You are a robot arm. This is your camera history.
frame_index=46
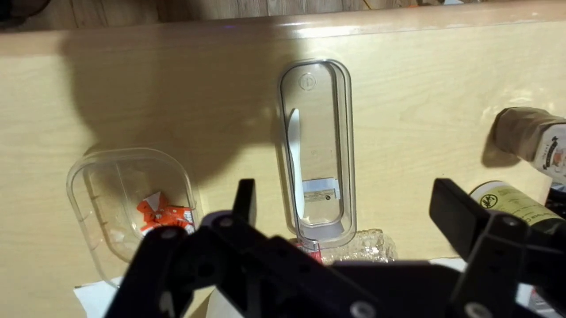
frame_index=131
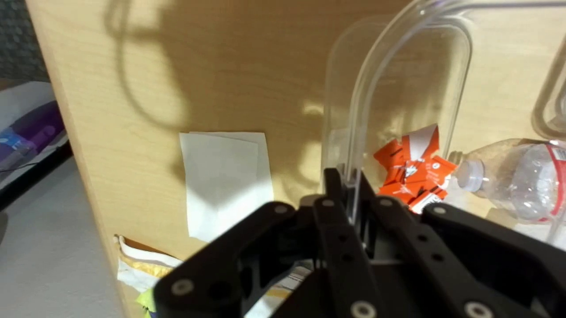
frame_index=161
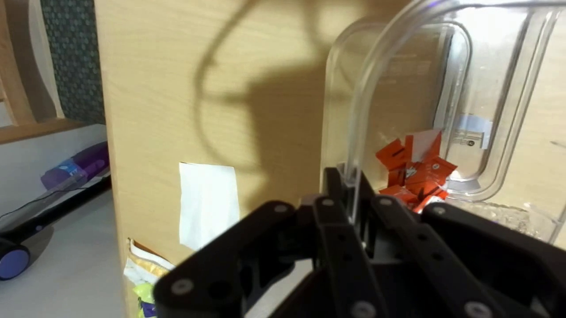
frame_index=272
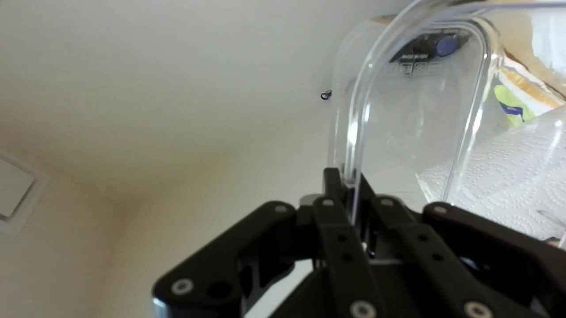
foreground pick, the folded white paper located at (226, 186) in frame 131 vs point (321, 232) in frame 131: point (321, 232) in frame 131
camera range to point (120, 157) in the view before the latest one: 55.7 cm
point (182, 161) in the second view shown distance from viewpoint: 37.4 cm
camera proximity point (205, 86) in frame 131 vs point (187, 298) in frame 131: point (187, 298) in frame 131
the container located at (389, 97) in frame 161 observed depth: 38.9 cm
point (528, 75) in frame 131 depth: 26.8 cm
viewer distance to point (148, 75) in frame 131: 32.8 cm
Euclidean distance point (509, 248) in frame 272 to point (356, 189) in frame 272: 6.4 cm
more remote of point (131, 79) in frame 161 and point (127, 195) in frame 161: point (127, 195) in frame 161
